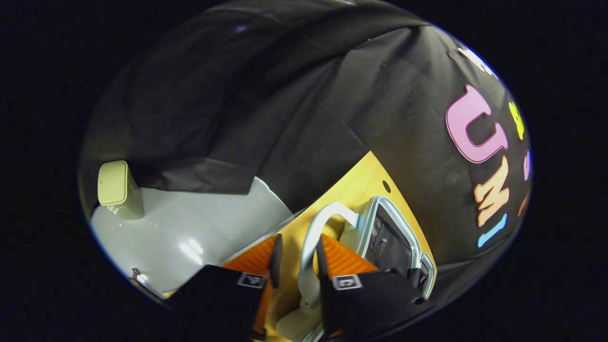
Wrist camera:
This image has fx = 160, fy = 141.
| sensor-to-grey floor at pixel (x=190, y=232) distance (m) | 0.543 |
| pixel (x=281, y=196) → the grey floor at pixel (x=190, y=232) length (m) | 0.647 |
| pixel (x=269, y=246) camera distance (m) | 0.105 |
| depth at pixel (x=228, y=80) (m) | 0.304 |
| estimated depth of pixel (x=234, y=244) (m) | 0.670 |
